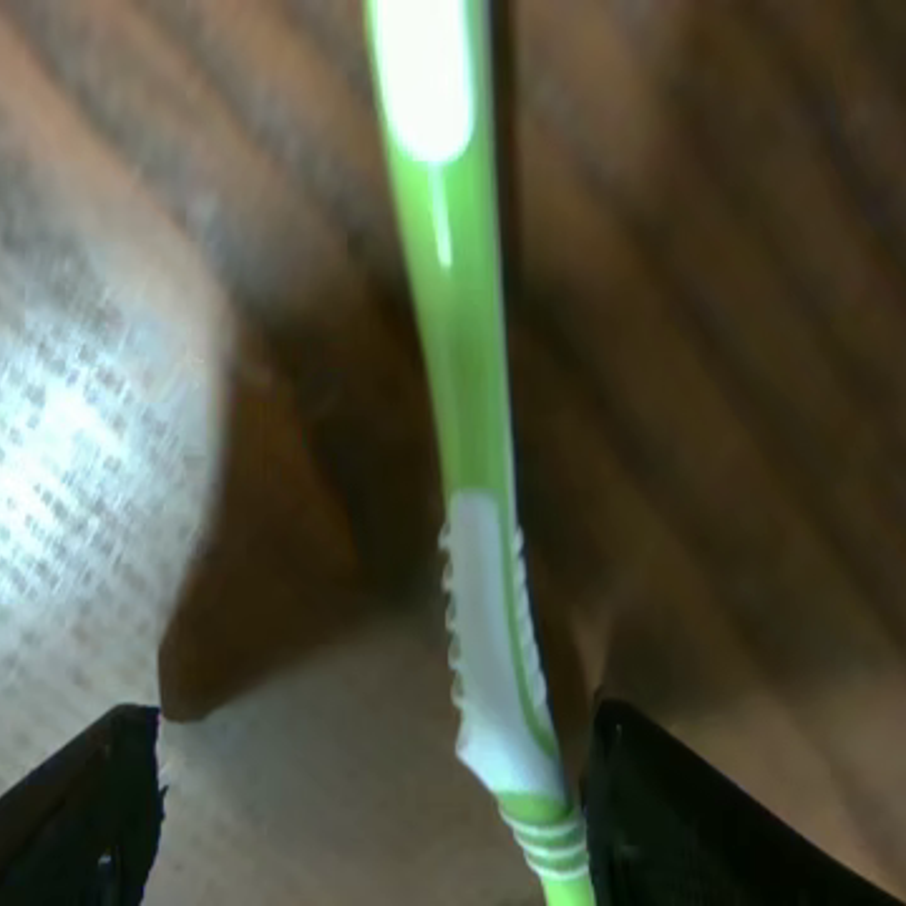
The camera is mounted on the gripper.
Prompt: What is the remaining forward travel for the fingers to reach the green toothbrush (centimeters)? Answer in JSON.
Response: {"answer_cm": 1.0}

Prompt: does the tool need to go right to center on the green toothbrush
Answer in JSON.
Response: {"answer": true}

